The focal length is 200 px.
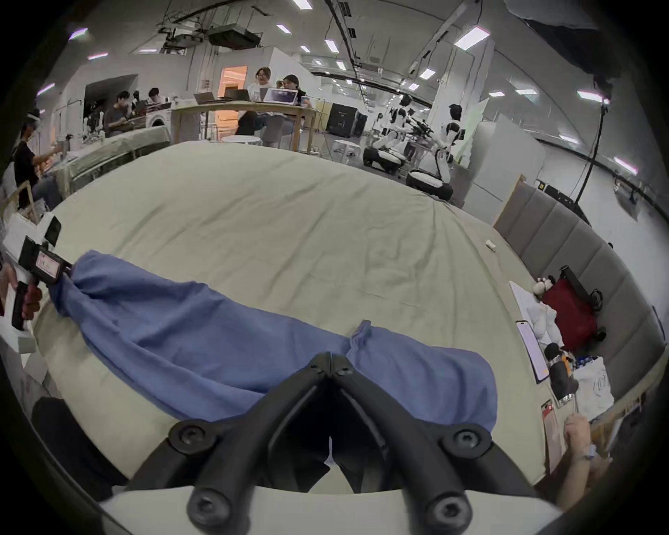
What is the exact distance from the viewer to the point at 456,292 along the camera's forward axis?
34.9 cm

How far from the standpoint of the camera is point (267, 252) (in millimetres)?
304

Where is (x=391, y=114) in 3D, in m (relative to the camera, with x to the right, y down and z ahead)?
(0.968, -2.627, 2.637)

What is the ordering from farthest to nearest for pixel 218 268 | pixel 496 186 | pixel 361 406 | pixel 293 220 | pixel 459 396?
pixel 496 186
pixel 293 220
pixel 218 268
pixel 459 396
pixel 361 406

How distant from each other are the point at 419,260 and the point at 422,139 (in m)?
3.481

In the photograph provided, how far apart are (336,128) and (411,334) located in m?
8.041

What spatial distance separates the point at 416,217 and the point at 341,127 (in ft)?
24.919

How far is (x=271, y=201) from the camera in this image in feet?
1.418

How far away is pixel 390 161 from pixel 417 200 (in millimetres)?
2855

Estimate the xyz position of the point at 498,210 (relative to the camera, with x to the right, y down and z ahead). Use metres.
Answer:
(2.529, -0.887, 2.308)

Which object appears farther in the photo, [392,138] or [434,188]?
[392,138]

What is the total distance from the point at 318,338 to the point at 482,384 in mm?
218

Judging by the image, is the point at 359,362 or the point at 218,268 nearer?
the point at 359,362

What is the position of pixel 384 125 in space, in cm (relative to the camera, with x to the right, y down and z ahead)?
(89.5, -256.2, 290.8)

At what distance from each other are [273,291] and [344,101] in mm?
8316

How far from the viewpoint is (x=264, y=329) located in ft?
0.631

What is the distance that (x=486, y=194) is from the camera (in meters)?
2.266

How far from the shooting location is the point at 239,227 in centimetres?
33.3

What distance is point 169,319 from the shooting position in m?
0.158

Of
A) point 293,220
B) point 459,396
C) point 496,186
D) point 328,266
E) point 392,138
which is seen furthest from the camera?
point 392,138

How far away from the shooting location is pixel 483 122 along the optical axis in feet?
6.943

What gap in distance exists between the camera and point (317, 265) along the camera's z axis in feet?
1.017

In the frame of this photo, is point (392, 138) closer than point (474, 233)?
No
